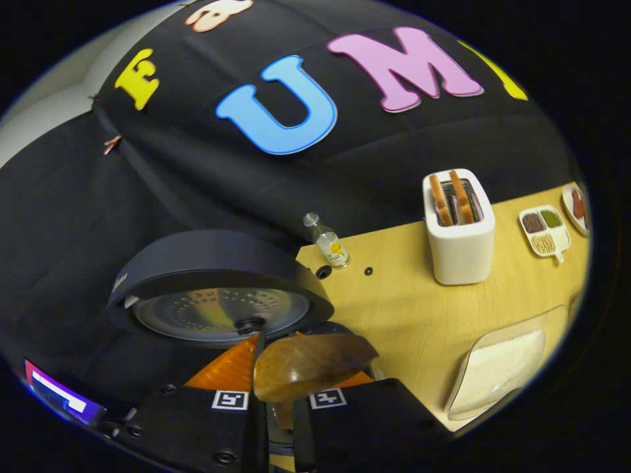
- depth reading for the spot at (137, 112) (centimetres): 41.3
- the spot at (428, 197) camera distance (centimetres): 37.7
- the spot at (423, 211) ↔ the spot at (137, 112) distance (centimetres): 112.7
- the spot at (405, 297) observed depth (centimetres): 41.3
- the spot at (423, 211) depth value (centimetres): 69.4
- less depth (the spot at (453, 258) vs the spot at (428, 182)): spot at (453, 258)
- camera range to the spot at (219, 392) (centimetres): 5.6
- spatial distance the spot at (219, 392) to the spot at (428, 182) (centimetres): 49.2
